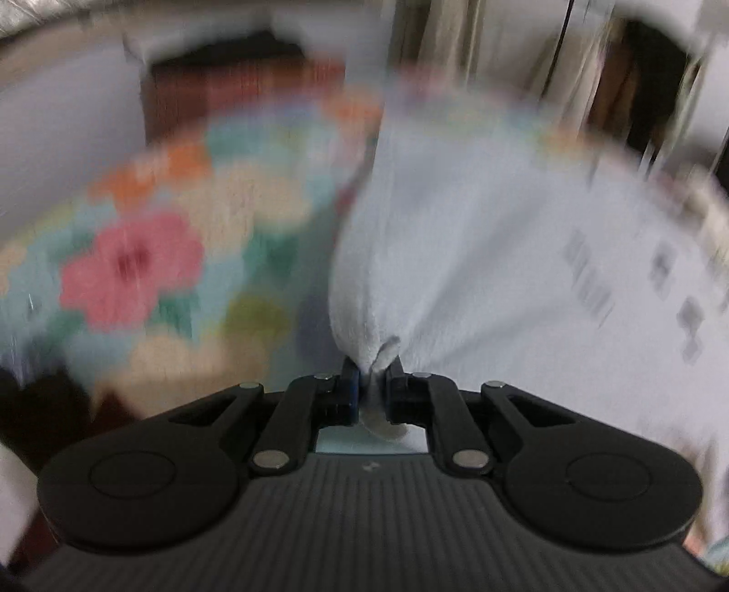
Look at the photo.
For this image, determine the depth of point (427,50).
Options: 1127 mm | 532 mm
1127 mm

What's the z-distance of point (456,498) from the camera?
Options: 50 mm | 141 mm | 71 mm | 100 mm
50 mm

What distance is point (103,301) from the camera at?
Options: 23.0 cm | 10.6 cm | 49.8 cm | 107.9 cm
23.0 cm

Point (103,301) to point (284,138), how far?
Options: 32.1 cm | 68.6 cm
32.1 cm

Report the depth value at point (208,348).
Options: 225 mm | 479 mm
225 mm

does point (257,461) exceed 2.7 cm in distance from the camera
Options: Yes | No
Yes

